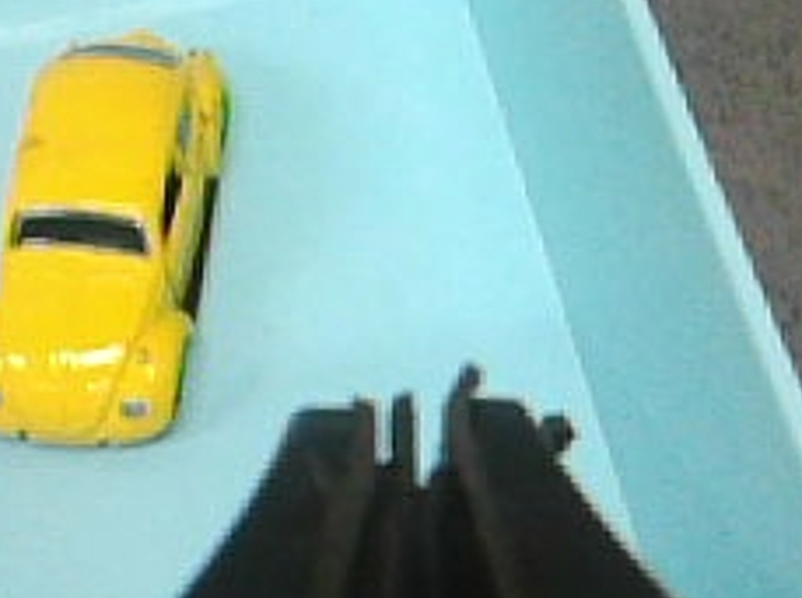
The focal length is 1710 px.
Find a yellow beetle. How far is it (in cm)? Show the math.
Position in the image: (78, 333)
Edges: (58, 440), (135, 31)
Size in the image = √((135 - 58)² + (440 - 31)²) = 416 px
Actual size ≈ 9.5 cm
Depth = focal length × actual size / size in the image = 1710 × 9.5 / 416 = 39.1 cm
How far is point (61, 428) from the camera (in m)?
0.362
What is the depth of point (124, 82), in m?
0.384
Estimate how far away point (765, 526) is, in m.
0.285
